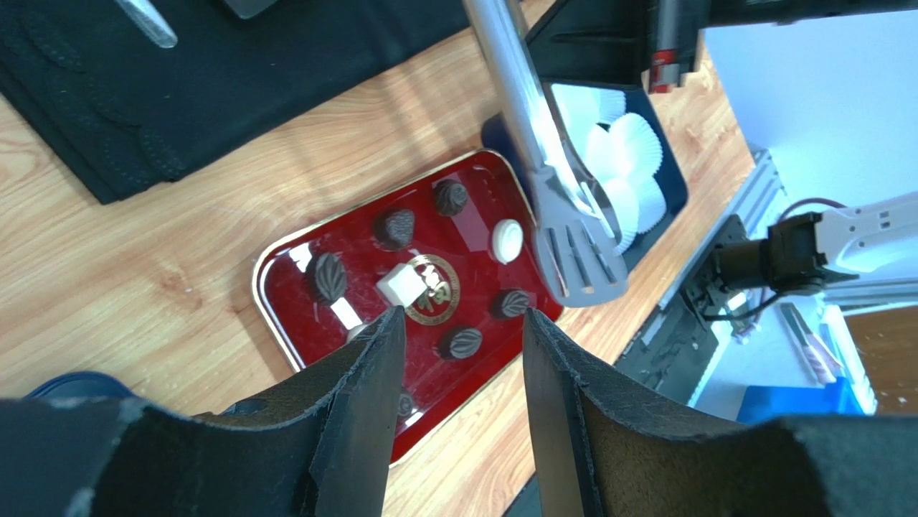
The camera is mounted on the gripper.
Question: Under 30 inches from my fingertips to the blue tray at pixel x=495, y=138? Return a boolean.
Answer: True

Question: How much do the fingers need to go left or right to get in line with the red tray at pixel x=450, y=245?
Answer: Left by 0.5 inches.

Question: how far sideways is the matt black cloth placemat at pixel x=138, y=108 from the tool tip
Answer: Left by 7.3 inches.

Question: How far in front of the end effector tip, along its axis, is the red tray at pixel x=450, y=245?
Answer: Approximately 7.0 inches.

